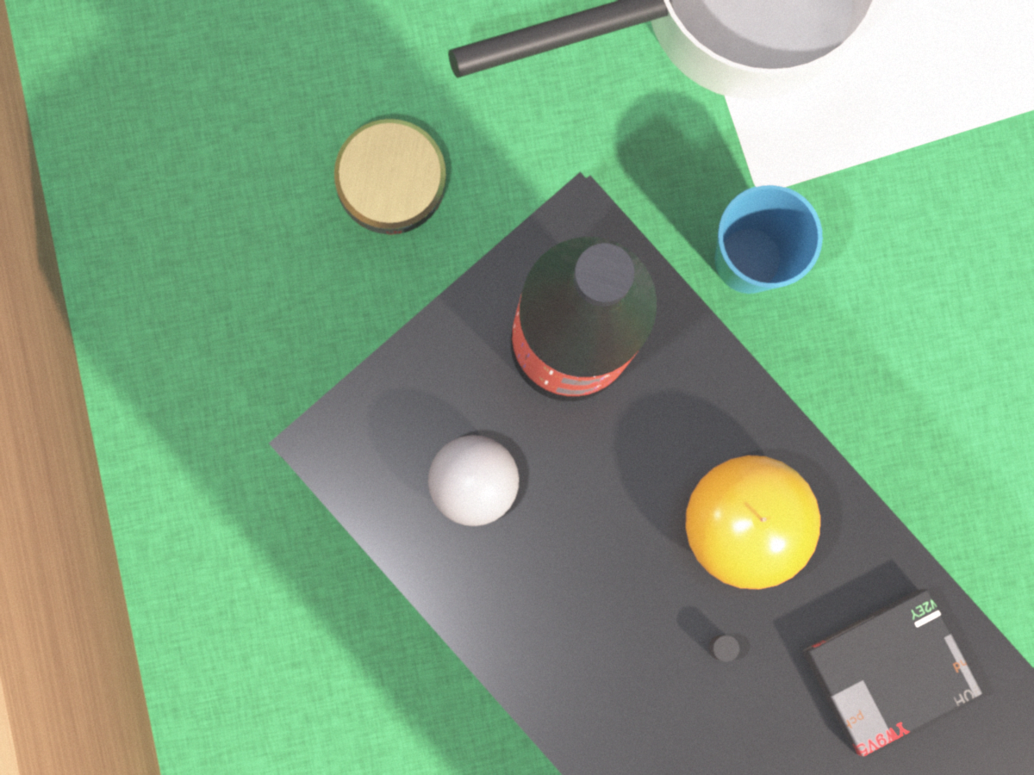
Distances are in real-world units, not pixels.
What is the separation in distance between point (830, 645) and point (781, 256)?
1.358 feet

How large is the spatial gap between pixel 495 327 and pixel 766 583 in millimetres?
240

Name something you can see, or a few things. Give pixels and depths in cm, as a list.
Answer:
- box [891, 672]: 135.1 cm
- cap [724, 647]: 135.0 cm

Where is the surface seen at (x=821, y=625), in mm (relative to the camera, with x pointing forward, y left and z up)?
(1380, -195, -152)

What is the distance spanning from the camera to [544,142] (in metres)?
1.68

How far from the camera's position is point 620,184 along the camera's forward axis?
5.521ft

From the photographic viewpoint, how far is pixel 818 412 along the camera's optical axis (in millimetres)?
1671

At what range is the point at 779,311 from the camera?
1.68 meters

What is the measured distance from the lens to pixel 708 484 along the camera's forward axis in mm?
1330

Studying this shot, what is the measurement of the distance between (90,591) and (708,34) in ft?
2.11

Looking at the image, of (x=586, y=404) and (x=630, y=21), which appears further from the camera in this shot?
(x=630, y=21)

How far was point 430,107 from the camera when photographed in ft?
5.52

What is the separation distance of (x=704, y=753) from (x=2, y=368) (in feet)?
1.64

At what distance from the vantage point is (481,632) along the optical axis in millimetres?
1372

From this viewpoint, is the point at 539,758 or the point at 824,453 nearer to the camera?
the point at 824,453

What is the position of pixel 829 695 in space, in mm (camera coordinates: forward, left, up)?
(1357, -196, -194)

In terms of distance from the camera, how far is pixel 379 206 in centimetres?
163.9
